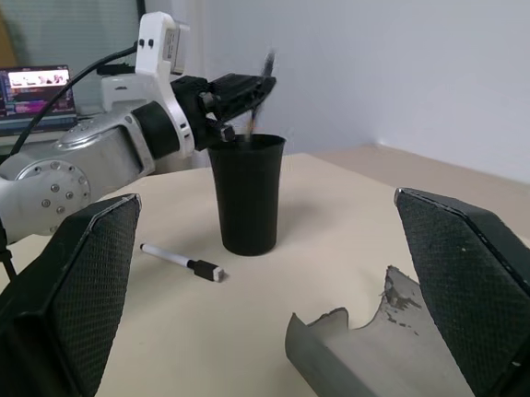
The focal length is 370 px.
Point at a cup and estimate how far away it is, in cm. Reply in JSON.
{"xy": [246, 204], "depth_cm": 35.3}
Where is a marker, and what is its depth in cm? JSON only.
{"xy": [209, 271], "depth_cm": 33.8}
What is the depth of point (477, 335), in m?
0.068
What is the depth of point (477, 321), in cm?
6.8
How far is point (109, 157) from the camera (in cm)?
27.5
